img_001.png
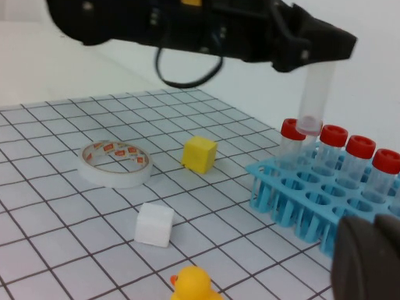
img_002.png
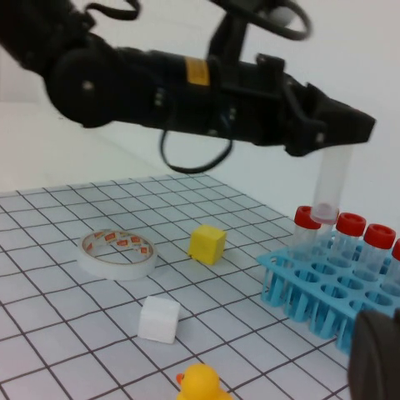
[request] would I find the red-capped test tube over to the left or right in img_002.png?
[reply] right
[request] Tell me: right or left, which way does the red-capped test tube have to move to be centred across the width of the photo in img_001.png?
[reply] left
